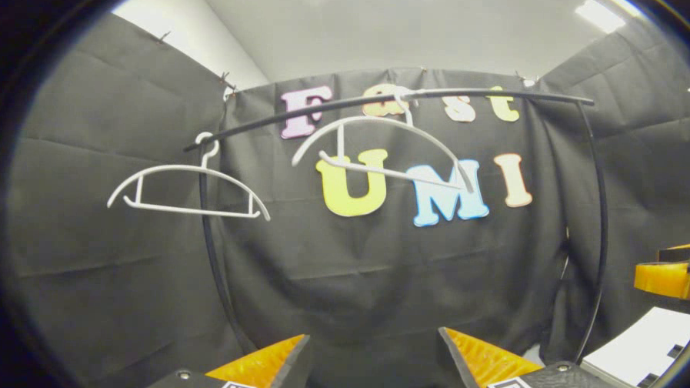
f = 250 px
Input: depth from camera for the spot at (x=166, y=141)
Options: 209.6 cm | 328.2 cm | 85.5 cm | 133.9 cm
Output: 85.5 cm
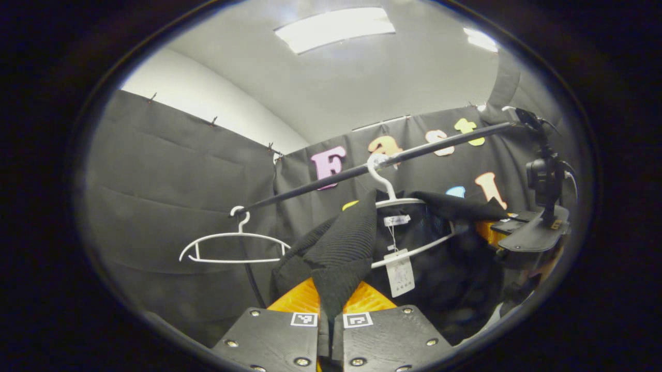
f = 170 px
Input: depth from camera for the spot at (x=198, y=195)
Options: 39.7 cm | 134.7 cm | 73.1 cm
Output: 73.1 cm
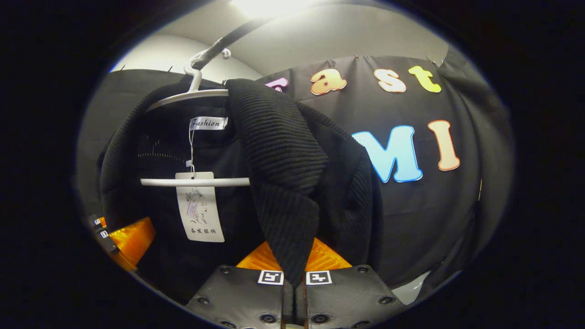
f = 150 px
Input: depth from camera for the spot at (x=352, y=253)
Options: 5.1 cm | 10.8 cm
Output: 10.8 cm
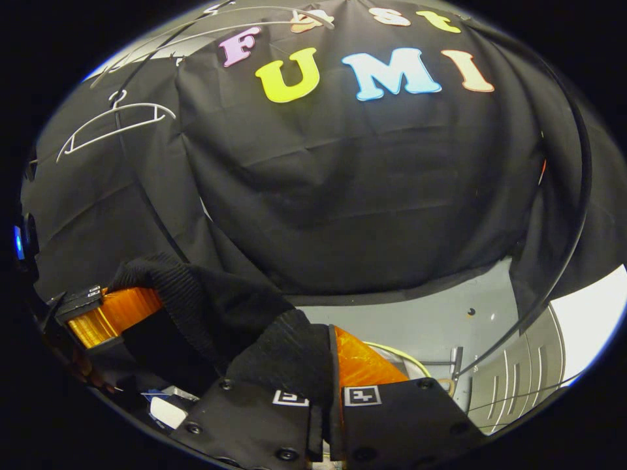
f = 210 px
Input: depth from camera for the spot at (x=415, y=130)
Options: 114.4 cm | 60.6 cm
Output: 60.6 cm
